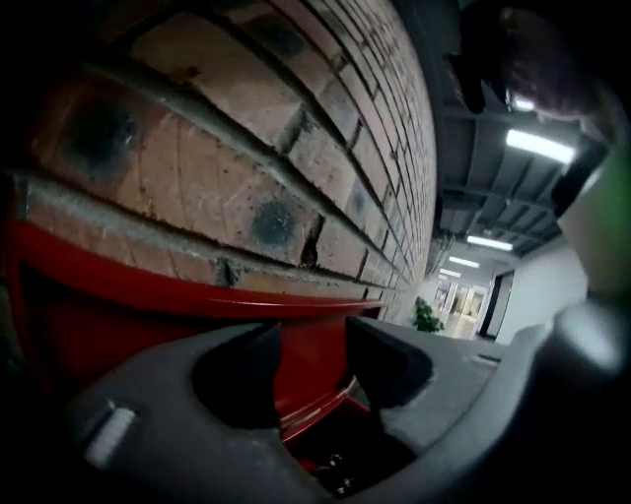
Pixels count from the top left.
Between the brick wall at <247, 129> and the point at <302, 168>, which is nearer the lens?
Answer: The brick wall at <247, 129>
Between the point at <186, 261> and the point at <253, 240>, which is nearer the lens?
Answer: The point at <186, 261>
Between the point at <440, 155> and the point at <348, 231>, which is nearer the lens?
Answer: The point at <348, 231>
